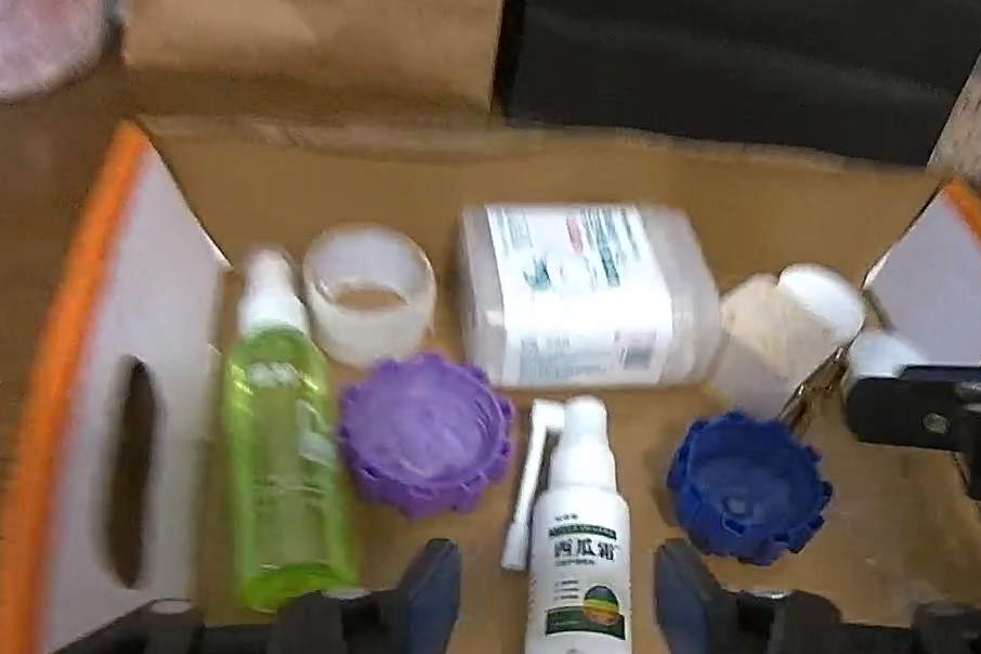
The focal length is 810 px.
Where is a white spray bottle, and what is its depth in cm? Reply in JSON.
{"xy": [577, 596], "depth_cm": 20.6}
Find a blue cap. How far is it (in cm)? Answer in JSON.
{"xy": [753, 494], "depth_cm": 25.6}
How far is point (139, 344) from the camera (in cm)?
20.8
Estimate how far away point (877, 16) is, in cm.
37.4
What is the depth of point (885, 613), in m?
0.248
